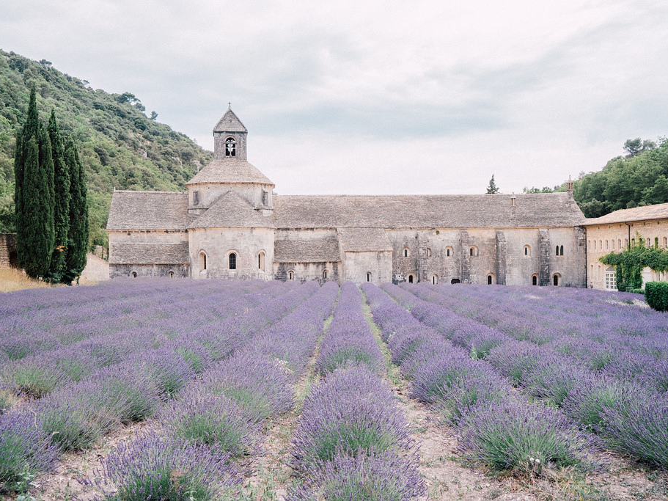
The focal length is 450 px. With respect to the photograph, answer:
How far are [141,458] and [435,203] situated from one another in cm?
3573

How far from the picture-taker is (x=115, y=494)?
9.60 feet

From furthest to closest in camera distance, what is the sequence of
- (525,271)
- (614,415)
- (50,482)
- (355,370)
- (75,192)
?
(525,271) → (75,192) → (355,370) → (614,415) → (50,482)

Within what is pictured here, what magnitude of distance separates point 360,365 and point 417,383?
0.85 meters

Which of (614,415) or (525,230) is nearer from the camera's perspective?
(614,415)

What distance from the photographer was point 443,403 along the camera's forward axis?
5363mm

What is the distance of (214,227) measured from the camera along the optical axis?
28.9 meters

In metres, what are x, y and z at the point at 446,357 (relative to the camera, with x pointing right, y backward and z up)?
(1.61, -6.49, -1.53)

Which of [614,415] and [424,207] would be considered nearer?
[614,415]

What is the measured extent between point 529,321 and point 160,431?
8673 mm

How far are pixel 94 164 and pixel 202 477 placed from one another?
63.4m

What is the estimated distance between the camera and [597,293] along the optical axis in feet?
69.8

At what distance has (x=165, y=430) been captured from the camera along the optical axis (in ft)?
12.9

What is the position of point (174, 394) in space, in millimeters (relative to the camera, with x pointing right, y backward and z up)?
(-1794, -5056, -1620)

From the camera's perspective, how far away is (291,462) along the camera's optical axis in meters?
3.89

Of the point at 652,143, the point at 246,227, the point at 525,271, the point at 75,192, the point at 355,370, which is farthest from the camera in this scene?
the point at 652,143

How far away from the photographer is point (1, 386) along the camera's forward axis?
4.86 meters

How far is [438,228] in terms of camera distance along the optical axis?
34.7m

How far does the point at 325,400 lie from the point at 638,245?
3019 cm

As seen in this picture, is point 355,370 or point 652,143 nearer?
point 355,370

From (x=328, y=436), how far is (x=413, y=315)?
1030cm

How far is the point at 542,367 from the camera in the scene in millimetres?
6108

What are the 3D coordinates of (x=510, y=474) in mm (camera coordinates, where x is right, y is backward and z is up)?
(1475, -3795, -1874)
